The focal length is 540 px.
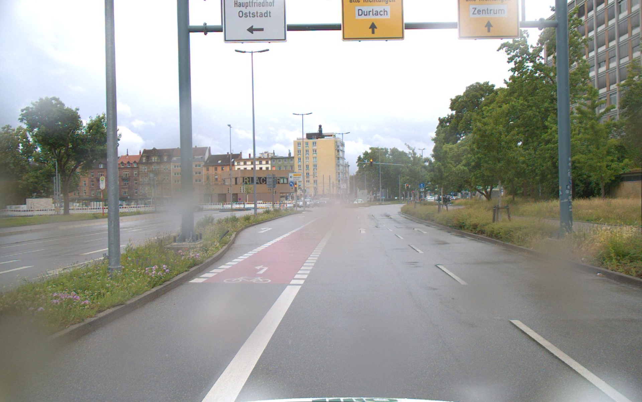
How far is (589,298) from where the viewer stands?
27.6 ft

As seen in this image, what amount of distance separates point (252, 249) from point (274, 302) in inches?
352

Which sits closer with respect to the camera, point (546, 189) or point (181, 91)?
point (181, 91)

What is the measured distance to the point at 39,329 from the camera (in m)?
5.54

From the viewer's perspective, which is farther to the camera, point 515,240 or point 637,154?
point 637,154

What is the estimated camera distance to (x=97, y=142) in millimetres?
52942

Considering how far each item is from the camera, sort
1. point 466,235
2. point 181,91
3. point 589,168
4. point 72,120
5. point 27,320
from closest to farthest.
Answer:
point 27,320, point 181,91, point 466,235, point 589,168, point 72,120

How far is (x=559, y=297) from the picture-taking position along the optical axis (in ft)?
27.8

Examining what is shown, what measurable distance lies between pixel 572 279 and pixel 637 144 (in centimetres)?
2278

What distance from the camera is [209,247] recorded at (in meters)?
14.4

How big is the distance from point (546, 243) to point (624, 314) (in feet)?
25.2

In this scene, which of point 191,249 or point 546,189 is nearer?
point 191,249

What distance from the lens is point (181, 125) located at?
49.2 feet

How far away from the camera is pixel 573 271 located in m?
11.7

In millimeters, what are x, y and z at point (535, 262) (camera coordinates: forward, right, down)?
(13142, 5088, 1502)

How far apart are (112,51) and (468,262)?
29.8 ft

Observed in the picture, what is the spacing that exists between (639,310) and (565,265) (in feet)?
16.9

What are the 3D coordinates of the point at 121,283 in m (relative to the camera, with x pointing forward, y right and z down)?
(8.47, -3.21, 1.28)

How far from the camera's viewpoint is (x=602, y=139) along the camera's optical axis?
43462mm

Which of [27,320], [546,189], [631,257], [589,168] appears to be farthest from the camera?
[546,189]

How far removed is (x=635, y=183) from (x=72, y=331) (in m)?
52.2

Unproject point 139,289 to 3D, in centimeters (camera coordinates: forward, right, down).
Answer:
(837, -290, 136)

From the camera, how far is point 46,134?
49957 mm
